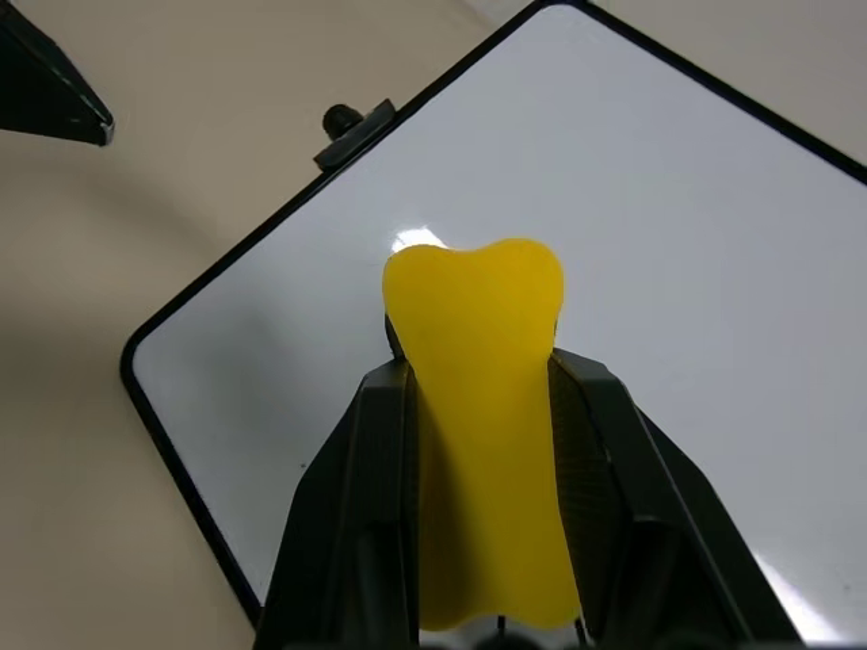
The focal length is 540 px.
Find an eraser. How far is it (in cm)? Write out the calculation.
Position in the image: (474, 352)
Endpoints: (471, 251), (490, 614)
Size in pixels = √((490 - 471)² + (614 - 251)²) = 363 px
True size ≈ 6.4 cm
Depth = focal length × true size / size in pixels = 540 × 6.4 / 363 = 9.5 cm
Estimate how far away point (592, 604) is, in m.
0.071
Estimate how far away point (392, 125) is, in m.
0.182
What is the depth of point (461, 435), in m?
0.093
